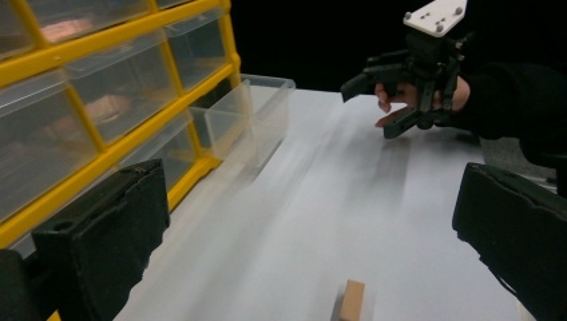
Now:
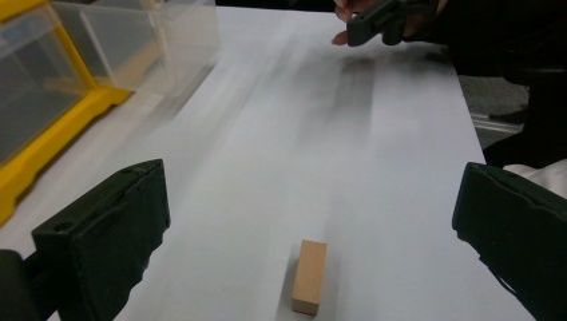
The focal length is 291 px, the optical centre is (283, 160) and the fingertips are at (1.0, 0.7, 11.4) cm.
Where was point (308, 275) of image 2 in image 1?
[351, 305]
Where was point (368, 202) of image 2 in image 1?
[399, 255]
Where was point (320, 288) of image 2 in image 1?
[359, 315]
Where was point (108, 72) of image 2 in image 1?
[212, 146]
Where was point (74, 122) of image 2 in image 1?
[188, 181]
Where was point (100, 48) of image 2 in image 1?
[211, 133]
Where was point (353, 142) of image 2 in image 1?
[389, 206]
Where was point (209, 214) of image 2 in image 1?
[278, 257]
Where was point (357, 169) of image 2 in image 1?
[391, 228]
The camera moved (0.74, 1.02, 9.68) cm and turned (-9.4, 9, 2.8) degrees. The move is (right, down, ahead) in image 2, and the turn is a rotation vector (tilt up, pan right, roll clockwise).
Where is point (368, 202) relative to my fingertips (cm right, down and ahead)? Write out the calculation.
Same point in image 1: (399, 255)
Lens distortion: small
Corrected for the turn = (399, 255) rotated by (9.4, -9, -2.8) degrees = (349, 197)
Parallax in x = 349 − 368 = -19 px
Pixels from centre = 349 − 283 = 66 px
Depth = (focal length × move right − pixels from centre × move ahead) ÷ parallax = (291 × 0.74 − 66 × 9.68) ÷ (-19) = (215.34 − 638.88) ÷ (-19) = -423.54 ÷ (-19) = 22.3 cm
Right of the camera = (x − centre x) × depth ÷ focal length = (368 − 283) × 22.3 ÷ 291 = 6.5 cm
Down from the camera = (y − centre y) × depth ÷ focal length = (202 − 160) × 22.3 ÷ 291 = 3.2 cm
From the fingertips = (right, down, depth) − fingertips = (6.5, 3.2, 22.3) − (1.0, 0.7, 11.4) = (5.5, 2.5, 10.9) cm
Between the fingers? no
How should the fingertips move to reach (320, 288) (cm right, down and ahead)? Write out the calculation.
Same point in image 1: (359, 315)
Lens distortion: small
Corrected for the turn = (359, 315) rotated by (9.4, -9, -2.8) degrees = (314, 252)
Parallax in y = 252 − 288 = -36 px
Pixels from centre = 252 − 160 = 92 px
Depth = (focal length × move down − pixels from centre × move ahead) ÷ parallax = (291 × 1.02 − 92 × 9.68) ÷ (-36) = (296.82 − 890.56) ÷ (-36) = -593.74 ÷ (-36) = 16.5 cm
Right of the camera = (x − centre x) × depth ÷ focal length = (320 − 283) × 16.5 ÷ 291 = 2.1 cm
Down from the camera = (y − centre y) × depth ÷ focal length = (288 − 160) × 16.5 ÷ 291 = 7.3 cm
From the fingertips = (right, down, depth) − fingertips = (2.1, 7.3, 16.5) − (1.0, 0.7, 11.4) = (1.1, 6.6, 5.1) cm
Between the fingers? no
